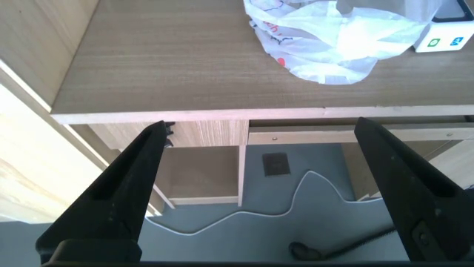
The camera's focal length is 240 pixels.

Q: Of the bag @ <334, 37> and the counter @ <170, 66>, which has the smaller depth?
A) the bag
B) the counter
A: A
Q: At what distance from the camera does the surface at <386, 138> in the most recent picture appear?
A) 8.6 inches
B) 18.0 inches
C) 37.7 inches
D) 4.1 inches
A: D
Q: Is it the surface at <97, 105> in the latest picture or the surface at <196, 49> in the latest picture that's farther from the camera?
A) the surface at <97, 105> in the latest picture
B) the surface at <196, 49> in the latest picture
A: B
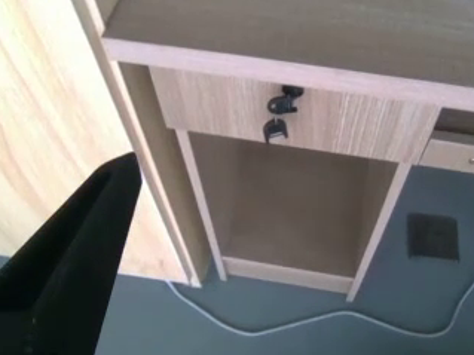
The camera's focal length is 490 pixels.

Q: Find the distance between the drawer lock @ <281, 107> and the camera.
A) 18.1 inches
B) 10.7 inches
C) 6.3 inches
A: A
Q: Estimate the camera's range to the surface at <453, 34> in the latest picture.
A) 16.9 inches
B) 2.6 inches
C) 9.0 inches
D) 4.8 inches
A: A
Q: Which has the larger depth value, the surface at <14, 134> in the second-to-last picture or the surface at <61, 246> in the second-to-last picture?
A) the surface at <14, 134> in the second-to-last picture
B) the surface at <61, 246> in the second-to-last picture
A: A
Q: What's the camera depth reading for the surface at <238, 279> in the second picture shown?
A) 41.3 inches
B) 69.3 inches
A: A
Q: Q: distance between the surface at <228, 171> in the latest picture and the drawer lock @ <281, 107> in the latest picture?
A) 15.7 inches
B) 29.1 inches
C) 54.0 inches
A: A
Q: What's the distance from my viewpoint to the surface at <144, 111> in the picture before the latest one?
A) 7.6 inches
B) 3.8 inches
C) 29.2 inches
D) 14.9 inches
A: D
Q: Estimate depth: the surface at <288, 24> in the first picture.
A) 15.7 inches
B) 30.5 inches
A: A
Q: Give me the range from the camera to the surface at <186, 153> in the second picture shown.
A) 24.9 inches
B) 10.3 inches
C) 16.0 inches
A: A
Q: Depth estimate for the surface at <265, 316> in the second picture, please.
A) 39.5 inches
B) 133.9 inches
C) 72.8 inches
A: A
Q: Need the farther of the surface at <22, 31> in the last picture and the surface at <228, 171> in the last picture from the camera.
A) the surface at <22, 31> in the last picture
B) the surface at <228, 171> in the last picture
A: B
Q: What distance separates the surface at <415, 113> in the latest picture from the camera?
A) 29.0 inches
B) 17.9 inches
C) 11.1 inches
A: B
